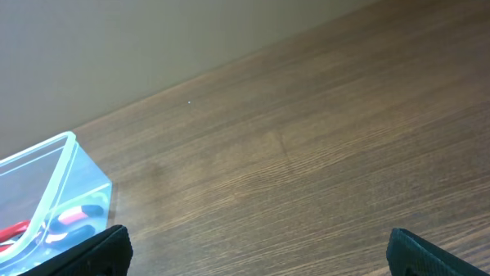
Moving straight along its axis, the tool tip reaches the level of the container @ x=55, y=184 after 15.4 cm.
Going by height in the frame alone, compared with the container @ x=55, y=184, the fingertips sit lower.
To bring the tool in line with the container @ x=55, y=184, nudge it left.
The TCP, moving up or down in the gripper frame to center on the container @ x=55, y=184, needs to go 8.0 cm down.
